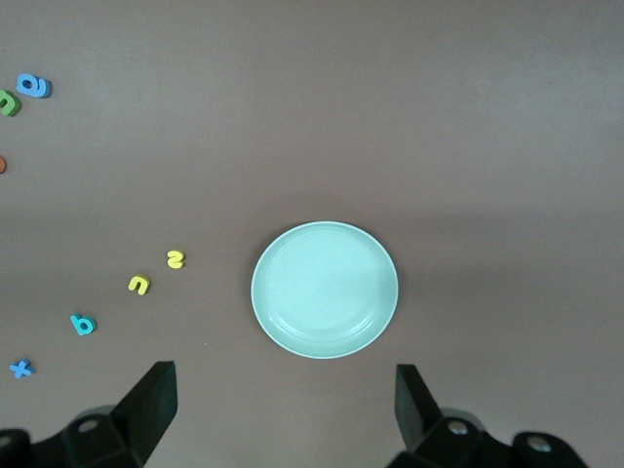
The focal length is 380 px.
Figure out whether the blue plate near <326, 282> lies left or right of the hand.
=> Right
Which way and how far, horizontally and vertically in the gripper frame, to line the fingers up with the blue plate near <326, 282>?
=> 30 mm to the right and 47 mm down
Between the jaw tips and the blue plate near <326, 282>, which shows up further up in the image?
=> The blue plate near <326, 282>
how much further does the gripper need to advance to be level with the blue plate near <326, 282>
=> 358 mm
